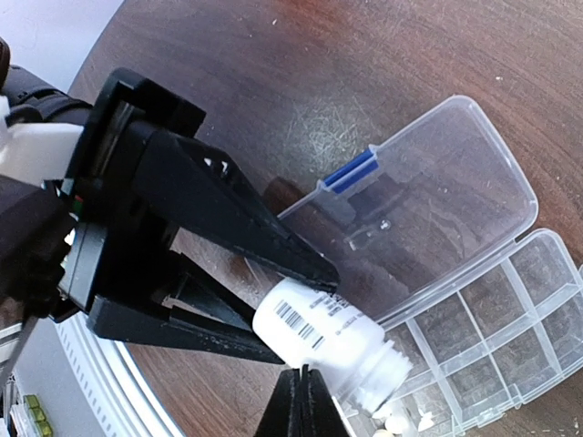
[request] please estimate depth for point (491, 214)
I need it in m. Round it. Just the number.
[reply] 0.13
[request] What is the Euclidean distance between point (341, 214) and point (118, 379) (m)? Round it. Just the number.
[reply] 0.25
[request] Point (410, 313) and point (201, 290): distance (m)? Round it. Just the number.
[reply] 0.10
